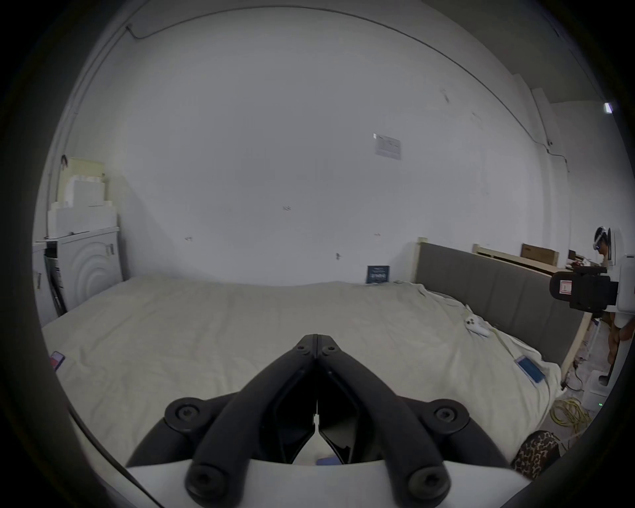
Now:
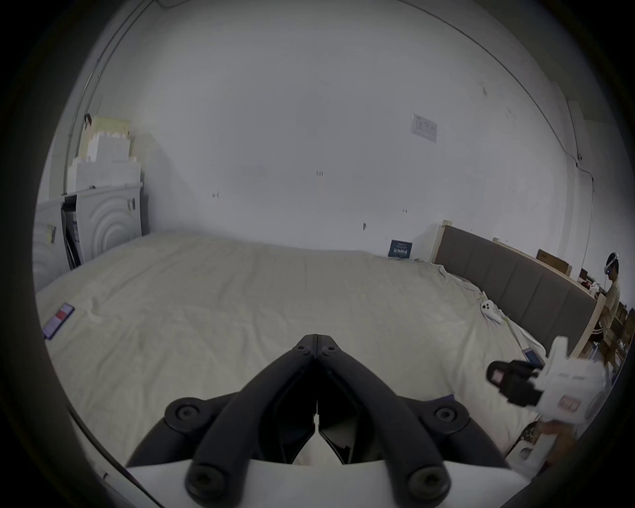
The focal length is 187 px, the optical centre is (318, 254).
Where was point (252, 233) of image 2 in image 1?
[227, 275]
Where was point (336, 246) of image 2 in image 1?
[312, 279]
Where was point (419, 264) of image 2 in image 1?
[398, 286]
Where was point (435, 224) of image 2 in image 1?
[410, 242]
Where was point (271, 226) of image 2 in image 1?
[245, 265]
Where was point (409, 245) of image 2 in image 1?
[386, 268]
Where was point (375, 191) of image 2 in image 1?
[345, 220]
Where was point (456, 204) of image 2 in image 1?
[429, 219]
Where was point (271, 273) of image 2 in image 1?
[244, 317]
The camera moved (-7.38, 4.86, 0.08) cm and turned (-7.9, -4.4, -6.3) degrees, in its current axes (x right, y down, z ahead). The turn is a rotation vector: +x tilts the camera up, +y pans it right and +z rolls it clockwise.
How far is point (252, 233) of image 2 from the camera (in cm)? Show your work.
Same point in image 1: (227, 275)
Lens distortion: too large to triangulate
Depth by eye ≈ 115.4 cm
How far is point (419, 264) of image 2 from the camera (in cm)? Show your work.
Same point in image 1: (398, 286)
Lens distortion: too large to triangulate
Depth by eye ≈ 112.5 cm
